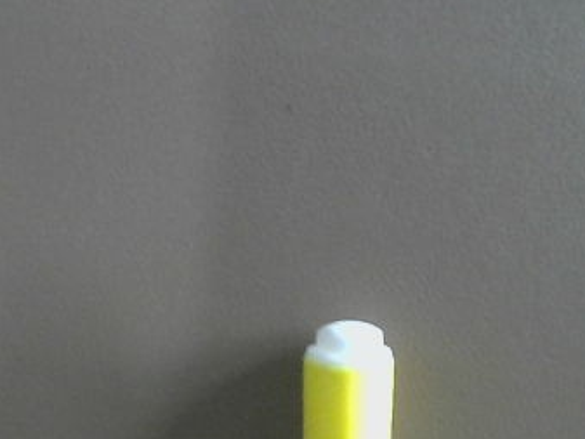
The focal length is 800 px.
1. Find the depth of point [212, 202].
15.0 centimetres
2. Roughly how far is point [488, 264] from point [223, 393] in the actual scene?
5.6 centimetres
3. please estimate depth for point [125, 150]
15.0 centimetres
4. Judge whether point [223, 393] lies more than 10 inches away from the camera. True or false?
false
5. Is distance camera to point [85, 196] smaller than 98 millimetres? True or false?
false
